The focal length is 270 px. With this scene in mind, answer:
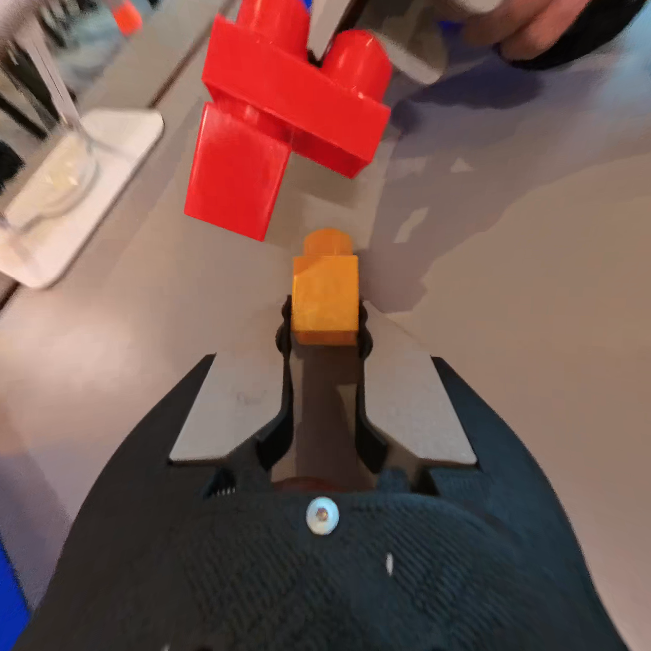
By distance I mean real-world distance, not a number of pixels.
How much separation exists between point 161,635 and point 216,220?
0.111 metres

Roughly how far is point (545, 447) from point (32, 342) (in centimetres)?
37.9

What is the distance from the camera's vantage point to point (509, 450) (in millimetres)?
65

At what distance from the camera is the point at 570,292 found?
0.140 m

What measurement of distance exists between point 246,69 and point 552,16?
0.147m

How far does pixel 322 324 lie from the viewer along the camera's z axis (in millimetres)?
122

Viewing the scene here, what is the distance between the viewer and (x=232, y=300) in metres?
0.198

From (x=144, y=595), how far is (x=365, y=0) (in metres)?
0.197

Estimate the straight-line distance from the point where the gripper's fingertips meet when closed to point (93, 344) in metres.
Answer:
0.201

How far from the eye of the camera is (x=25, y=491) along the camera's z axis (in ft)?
0.623

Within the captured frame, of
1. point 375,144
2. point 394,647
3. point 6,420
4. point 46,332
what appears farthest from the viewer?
point 46,332

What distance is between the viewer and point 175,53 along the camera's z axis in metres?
0.355

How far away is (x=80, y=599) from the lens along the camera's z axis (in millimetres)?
43

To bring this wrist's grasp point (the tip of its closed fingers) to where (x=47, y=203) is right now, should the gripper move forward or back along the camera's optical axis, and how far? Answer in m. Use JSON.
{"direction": "forward", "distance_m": 0.142}

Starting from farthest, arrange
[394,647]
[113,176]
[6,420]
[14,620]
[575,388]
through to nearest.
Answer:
1. [113,176]
2. [6,420]
3. [14,620]
4. [575,388]
5. [394,647]

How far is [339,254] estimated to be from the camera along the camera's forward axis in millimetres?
136

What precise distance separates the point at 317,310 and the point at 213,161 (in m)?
0.069

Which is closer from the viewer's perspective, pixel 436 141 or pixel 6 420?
pixel 436 141

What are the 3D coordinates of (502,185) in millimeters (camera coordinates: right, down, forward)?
(110, -87, 170)

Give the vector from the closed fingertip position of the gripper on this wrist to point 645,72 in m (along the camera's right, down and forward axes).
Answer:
(0.198, -0.142, 0.016)

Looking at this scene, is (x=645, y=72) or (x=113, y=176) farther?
(x=113, y=176)

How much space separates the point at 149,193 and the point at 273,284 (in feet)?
0.610

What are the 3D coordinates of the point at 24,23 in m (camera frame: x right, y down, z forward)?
(-0.208, -0.208, 0.188)

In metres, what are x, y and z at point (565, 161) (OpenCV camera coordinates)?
(0.143, -0.098, 0.164)

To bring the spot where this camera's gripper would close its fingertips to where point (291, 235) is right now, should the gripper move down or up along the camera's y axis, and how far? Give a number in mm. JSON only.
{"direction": "up", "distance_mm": 52}

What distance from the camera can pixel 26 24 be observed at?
19.1 centimetres
